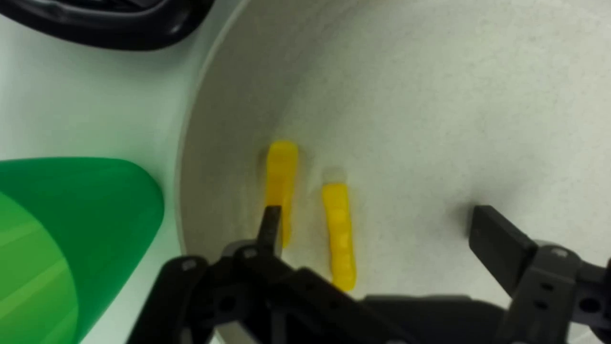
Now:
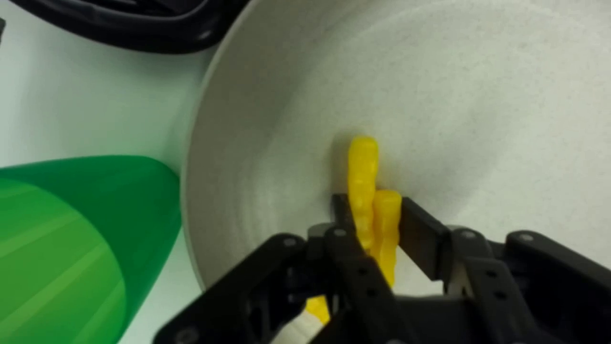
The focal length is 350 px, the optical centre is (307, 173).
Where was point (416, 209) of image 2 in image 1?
on the gripper
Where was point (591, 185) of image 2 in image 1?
[610, 188]
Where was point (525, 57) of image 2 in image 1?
[535, 50]
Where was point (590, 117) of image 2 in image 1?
[607, 114]
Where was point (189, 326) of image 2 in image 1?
on the gripper
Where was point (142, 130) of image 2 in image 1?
[124, 138]
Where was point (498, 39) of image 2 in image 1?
[505, 31]
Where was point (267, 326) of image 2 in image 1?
on the gripper
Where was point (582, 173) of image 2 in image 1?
[600, 174]
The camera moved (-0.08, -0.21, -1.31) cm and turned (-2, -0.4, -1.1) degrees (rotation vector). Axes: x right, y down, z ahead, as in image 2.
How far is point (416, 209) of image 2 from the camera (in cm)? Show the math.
In image 1: it moves with the camera, so can't triangulate
Depth by eye: about 14.9 cm
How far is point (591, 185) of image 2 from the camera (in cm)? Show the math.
In image 1: (610, 188)
Lens distortion: small
Without the rotation = (610, 188) rotated by (2, 0.4, 1.1) degrees = (614, 182)
Disparity in x = 614 - 591 = 23 px
Pixels from centre = 614 - 307 = 307 px
Depth = (focal length * move right - pixels from centre * move ahead) / disparity = (350 * (-0.08) - 307 * (-1.31)) / 23 = (-28 - (-402.17)) / 23 = 374.17 / 23 = 16.3 cm
